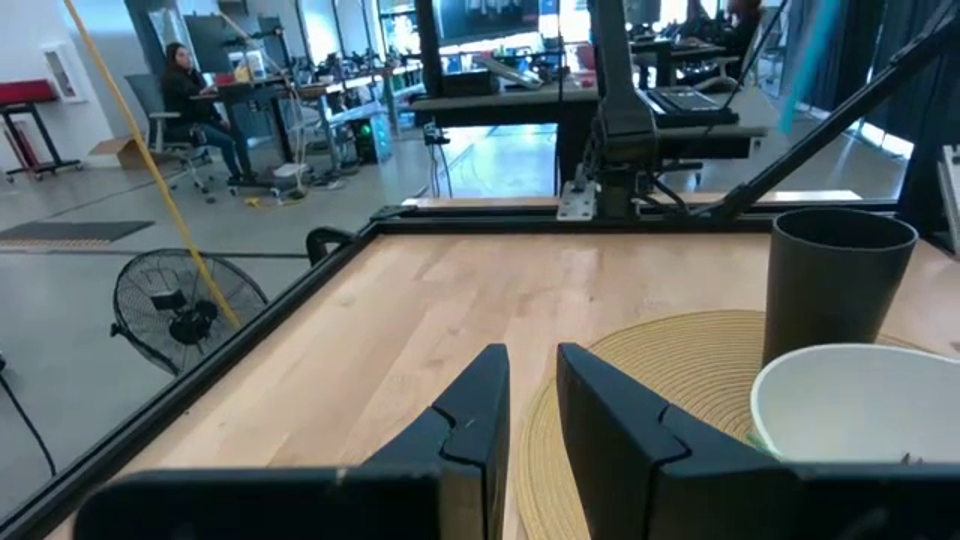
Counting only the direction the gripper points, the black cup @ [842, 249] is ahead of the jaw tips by 18 centimeters.
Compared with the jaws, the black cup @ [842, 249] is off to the right.
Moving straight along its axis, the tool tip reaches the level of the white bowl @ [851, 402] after 16 centimeters.
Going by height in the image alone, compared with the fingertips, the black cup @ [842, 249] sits higher.
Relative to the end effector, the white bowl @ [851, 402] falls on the right.
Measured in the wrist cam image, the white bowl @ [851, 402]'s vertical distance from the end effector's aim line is 12 centimeters down.
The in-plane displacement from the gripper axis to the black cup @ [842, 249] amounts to 20 centimeters right and 3 centimeters down.
